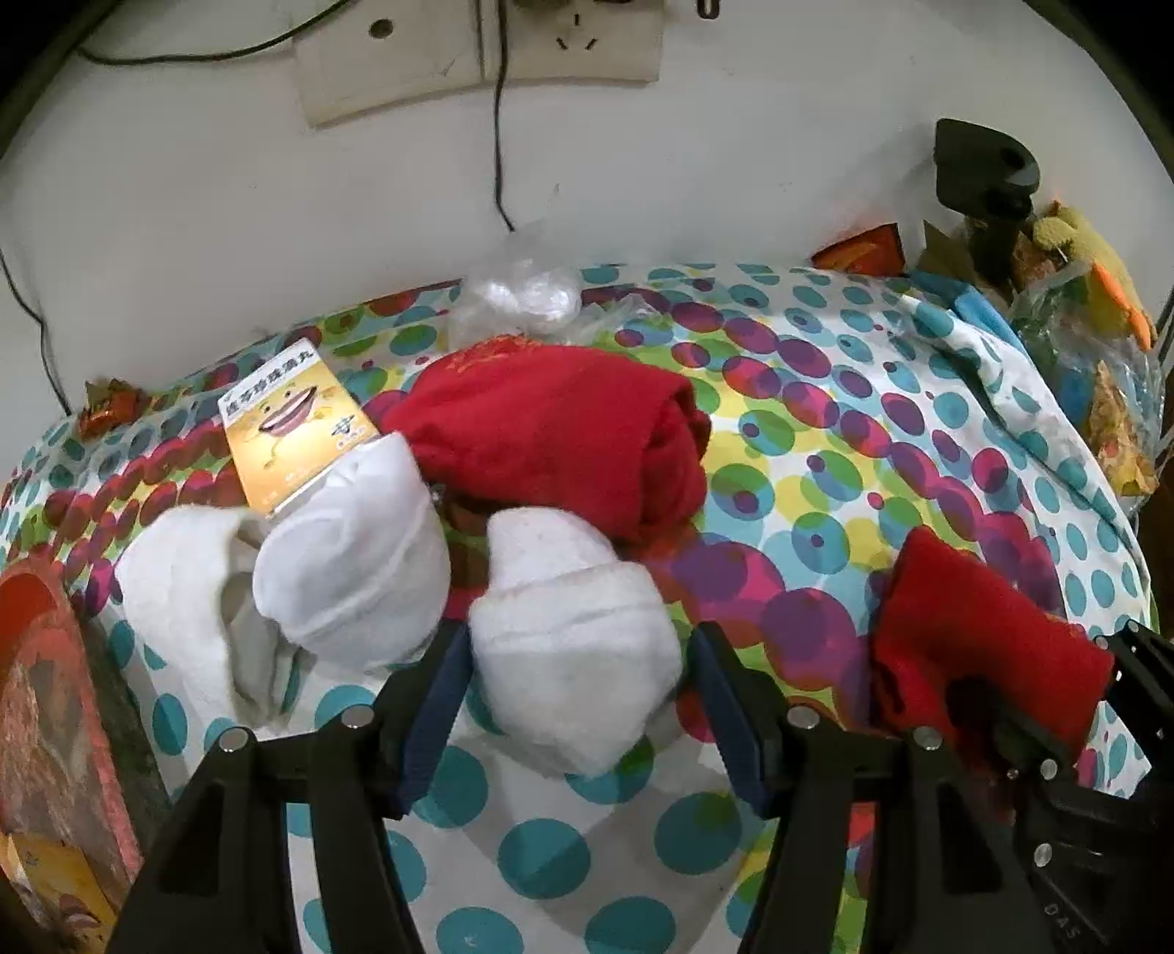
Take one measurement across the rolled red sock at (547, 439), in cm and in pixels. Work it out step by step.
True size ≈ 4.8 cm
Edges: (527, 506), (576, 346)
Size in the image = sqrt((576 - 527)^2 + (506 - 346)^2) = 167 px
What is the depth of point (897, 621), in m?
0.115
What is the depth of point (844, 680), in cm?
11.8
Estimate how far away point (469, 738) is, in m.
0.112
